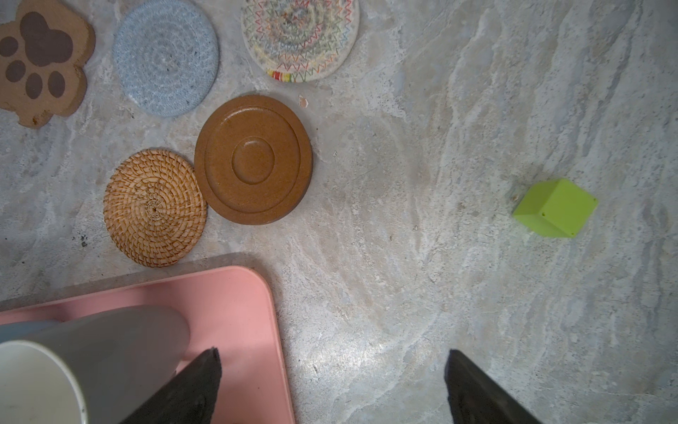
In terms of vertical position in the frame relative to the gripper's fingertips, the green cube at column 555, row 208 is further up.
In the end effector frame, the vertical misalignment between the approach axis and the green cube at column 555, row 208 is 0.8 inches up.
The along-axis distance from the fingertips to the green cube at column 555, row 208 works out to 3.8 inches.
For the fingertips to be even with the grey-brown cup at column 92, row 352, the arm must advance 1.3 inches.
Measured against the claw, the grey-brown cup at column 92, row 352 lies left.
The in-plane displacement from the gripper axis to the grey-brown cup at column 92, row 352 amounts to 5.8 inches left and 1.7 inches down.
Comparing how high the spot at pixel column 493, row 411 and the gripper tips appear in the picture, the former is lower.
